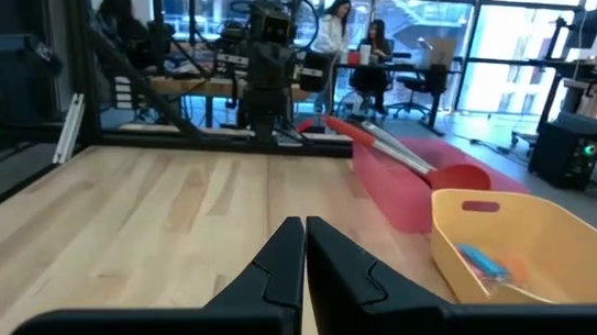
* **which farther point x=555, y=171 vs point x=394, y=76:** point x=394, y=76
* **point x=585, y=132 depth (from camera):** 10 feet
* **point x=596, y=183 range from camera:** 10 feet
* **spatial distance point x=394, y=76 to point x=563, y=260:** 14 feet
